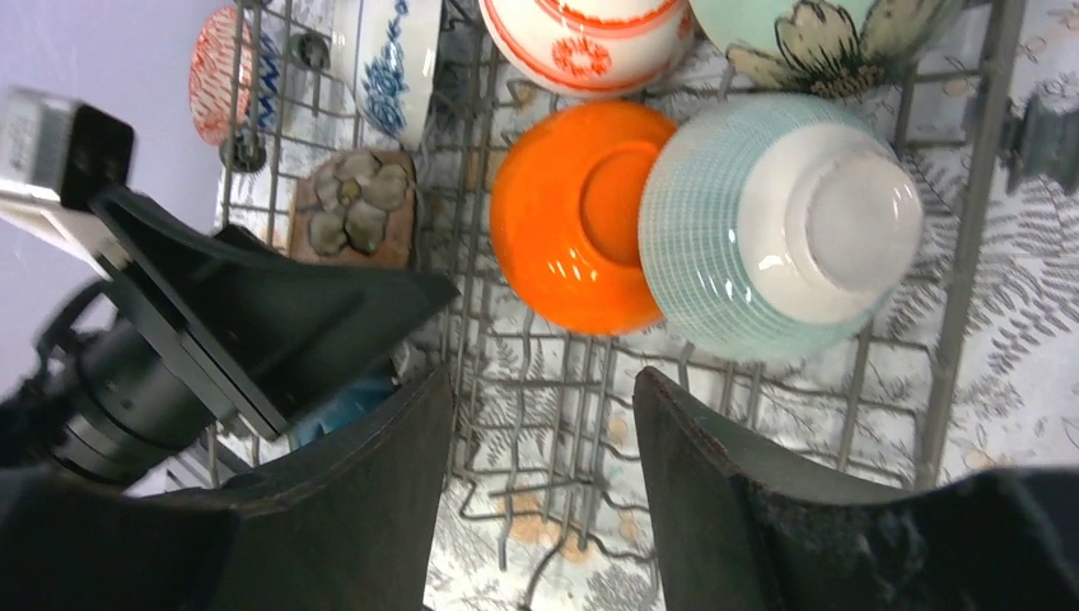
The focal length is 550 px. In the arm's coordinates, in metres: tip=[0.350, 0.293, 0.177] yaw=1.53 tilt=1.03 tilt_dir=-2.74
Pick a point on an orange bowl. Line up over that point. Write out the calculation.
Orange bowl: pixel (578, 162)
Where the gripper would land: (731, 348)
Offset right in the image: about -0.035 m
Offset up in the image: about 0.082 m
Image right, in the arm's axes = (cos(yaw), sin(yaw)) = (cos(1.53), sin(1.53)) = (0.041, 0.999)
Image up, in the arm's axes = (-sin(yaw), cos(yaw)) = (-0.999, 0.041)
Move = offset right * image right + offset up * image up = -0.035 * (0.041, 0.999) + 0.082 * (-0.999, 0.041) = (-0.083, -0.032) m
Target = tip + move = (0.350, 0.293) + (-0.083, -0.032) = (0.267, 0.261) m
Distance to move = sqrt((-0.083)^2 + (-0.032)^2) = 0.089 m
Lined up before the move (within 0.02 m)? 0.089 >= 0.02, so no
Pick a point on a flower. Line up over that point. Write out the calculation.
Flower: pixel (837, 60)
Where the gripper would land: (731, 348)
Offset right in the image: about 0.059 m
Offset up in the image: about 0.113 m
Image right, in the arm's axes = (cos(yaw), sin(yaw)) = (cos(1.53), sin(1.53)) = (0.041, 0.999)
Image up, in the arm's axes = (-sin(yaw), cos(yaw)) = (-0.999, 0.041)
Move = offset right * image right + offset up * image up = 0.059 * (0.041, 0.999) + 0.113 * (-0.999, 0.041) = (-0.110, 0.064) m
Target = tip + move = (0.350, 0.293) + (-0.110, 0.064) = (0.240, 0.357) m
Distance to move = sqrt((-0.110)^2 + 0.064^2) = 0.127 m
Lined up before the move (within 0.02 m)? 0.127 >= 0.02, so no
